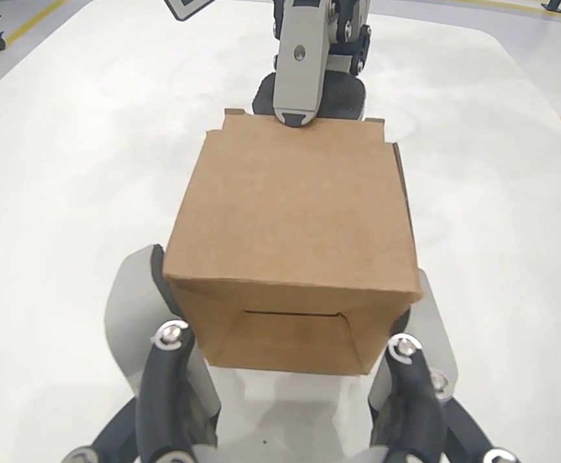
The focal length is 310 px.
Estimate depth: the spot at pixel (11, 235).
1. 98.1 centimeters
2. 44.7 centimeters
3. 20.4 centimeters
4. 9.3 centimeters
3
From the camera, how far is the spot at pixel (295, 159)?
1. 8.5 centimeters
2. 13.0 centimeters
2
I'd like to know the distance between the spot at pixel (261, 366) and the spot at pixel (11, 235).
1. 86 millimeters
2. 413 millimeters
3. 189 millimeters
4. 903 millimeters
3
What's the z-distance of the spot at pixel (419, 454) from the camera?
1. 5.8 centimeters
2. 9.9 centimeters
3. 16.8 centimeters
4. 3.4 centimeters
1
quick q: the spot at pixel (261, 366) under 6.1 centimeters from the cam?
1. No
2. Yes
1
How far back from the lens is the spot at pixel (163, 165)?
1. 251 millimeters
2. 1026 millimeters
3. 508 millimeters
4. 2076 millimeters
1
